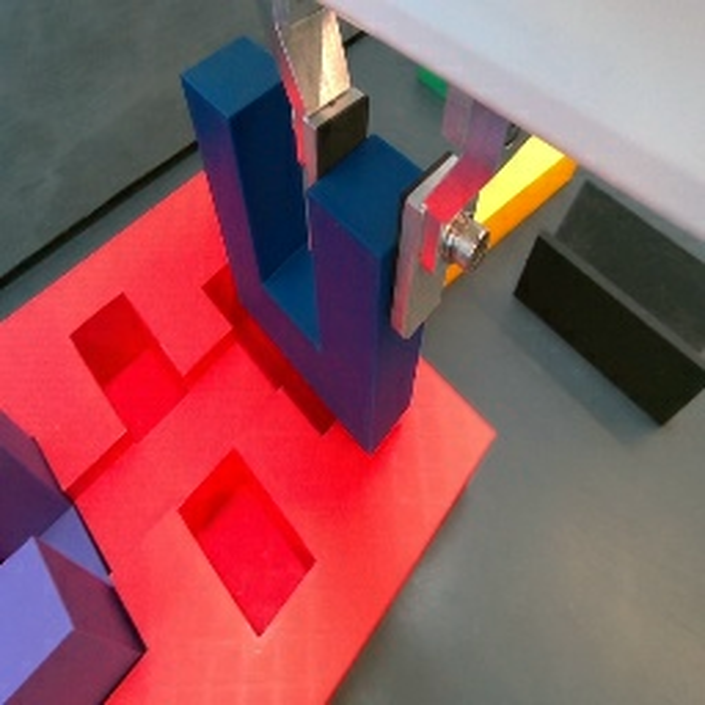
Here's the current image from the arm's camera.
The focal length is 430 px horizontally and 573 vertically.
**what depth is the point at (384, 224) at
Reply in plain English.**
From the viewpoint of this photo, the point at (384, 224) is 0.125 m away.

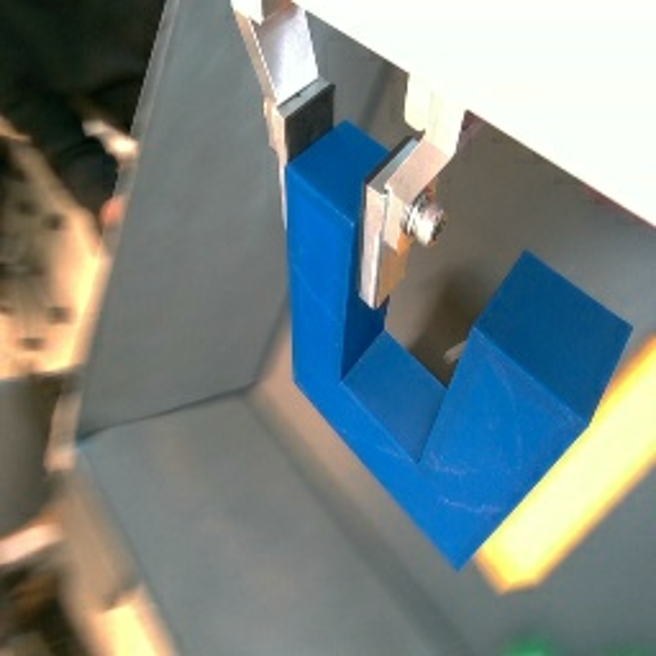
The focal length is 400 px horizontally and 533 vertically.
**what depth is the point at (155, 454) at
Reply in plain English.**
From the viewpoint of this photo, the point at (155, 454) is 0.508 m away.

